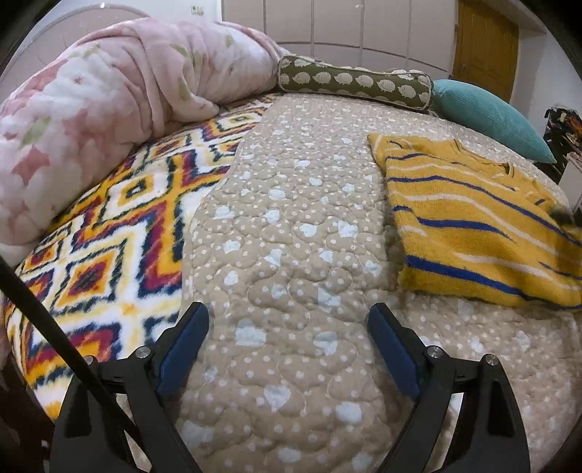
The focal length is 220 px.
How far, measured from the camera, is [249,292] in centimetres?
11.8

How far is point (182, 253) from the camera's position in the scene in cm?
14.6

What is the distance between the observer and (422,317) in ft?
0.349

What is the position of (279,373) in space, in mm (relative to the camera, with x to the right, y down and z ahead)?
(-4, 56, 85)

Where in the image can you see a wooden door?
(486,43)

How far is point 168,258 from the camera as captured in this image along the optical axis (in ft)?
0.468

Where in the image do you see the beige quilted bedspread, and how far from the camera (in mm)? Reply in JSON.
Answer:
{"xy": [291, 237], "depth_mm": 149}

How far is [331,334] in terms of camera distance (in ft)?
0.336

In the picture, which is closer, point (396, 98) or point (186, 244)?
point (186, 244)

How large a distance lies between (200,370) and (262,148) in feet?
0.750

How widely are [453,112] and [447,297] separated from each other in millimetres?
541

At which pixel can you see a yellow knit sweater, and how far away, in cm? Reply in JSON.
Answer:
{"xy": [473, 226], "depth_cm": 10.6}

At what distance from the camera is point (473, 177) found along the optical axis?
0.132 metres

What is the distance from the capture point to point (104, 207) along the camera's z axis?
0.189 m

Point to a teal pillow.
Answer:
[490, 116]

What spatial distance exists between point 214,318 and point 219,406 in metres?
0.046

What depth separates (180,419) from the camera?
6.3 centimetres

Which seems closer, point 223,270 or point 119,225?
point 223,270

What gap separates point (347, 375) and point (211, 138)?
12.75 inches

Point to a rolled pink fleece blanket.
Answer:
(108, 108)

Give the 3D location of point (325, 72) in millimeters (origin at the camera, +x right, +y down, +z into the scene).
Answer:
(89, -419, 424)

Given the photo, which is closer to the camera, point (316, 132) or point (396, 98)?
point (316, 132)

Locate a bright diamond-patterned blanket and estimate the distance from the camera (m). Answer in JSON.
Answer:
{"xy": [108, 237], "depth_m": 0.158}
